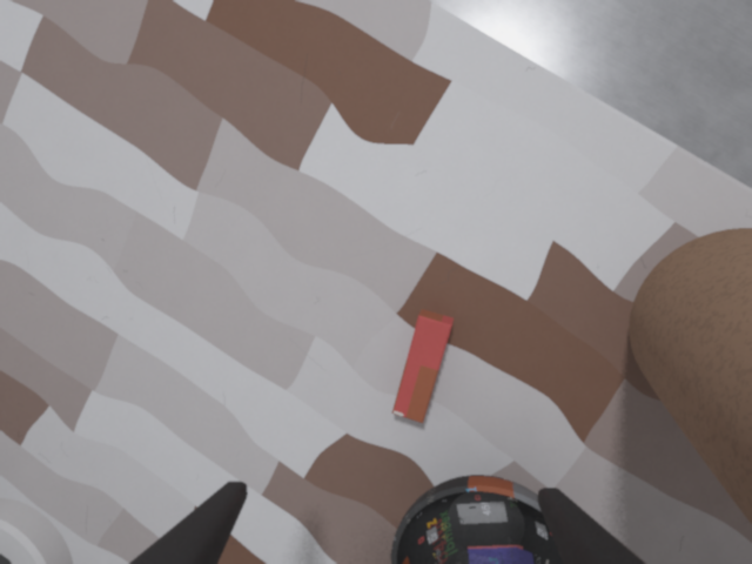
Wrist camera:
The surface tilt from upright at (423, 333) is 90 degrees.
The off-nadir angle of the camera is 17 degrees.
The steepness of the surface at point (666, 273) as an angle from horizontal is 87 degrees.
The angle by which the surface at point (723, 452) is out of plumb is 1 degree.
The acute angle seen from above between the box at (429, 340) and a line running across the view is 76 degrees.
